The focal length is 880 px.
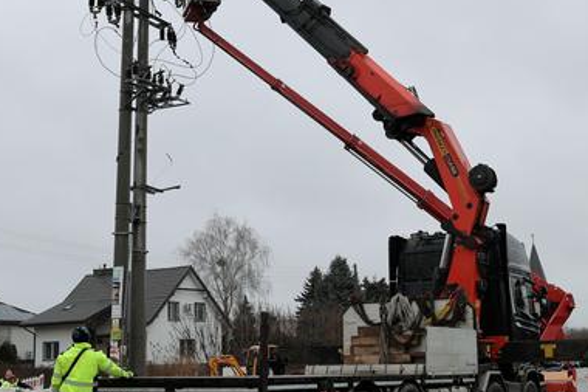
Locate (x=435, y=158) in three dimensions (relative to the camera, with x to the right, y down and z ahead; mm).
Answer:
(2617, -686, 16330)

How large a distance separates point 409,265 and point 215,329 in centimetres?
3404

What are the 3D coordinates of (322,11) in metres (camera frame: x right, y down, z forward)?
(0.54, -3.45, 16.57)

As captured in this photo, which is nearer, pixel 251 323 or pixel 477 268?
pixel 477 268

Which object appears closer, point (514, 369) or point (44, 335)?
point (514, 369)

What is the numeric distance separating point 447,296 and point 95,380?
7.27 meters

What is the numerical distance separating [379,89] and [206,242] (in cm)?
4503

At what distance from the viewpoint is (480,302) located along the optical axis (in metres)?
15.9

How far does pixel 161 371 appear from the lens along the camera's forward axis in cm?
3301

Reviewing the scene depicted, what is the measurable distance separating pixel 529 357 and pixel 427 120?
4649 millimetres

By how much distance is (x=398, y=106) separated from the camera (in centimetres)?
1627

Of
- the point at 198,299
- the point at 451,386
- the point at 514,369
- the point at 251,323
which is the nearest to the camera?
the point at 451,386

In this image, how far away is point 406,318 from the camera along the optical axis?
1389 centimetres

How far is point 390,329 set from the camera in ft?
45.1

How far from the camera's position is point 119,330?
1342 centimetres

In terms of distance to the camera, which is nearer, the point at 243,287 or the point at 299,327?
the point at 299,327

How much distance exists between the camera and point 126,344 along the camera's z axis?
14.1 meters

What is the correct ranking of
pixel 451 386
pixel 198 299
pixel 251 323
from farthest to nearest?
pixel 198 299, pixel 251 323, pixel 451 386

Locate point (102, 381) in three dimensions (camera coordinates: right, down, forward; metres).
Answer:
(-2.35, 2.29, 10.87)

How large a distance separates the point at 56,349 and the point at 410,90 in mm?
37703

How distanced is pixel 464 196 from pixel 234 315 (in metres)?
40.6

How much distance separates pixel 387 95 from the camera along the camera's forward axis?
53.7ft

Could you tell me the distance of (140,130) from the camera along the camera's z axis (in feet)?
47.1
